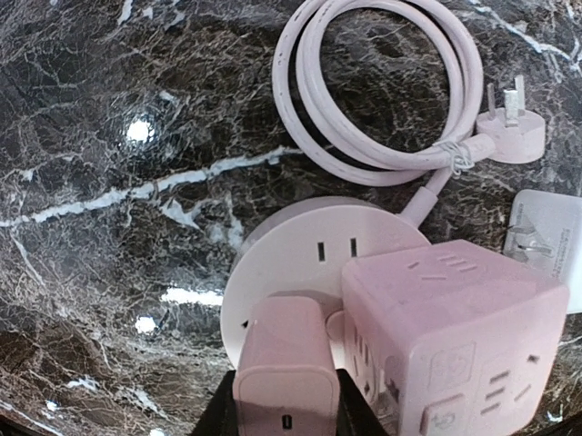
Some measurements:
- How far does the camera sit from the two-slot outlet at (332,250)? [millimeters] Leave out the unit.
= 109
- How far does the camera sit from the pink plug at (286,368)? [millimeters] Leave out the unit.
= 69
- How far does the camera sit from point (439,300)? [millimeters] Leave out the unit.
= 72
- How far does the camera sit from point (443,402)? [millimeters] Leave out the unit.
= 62
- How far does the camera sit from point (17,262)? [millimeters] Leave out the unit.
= 141
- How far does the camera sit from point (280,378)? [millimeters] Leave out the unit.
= 69
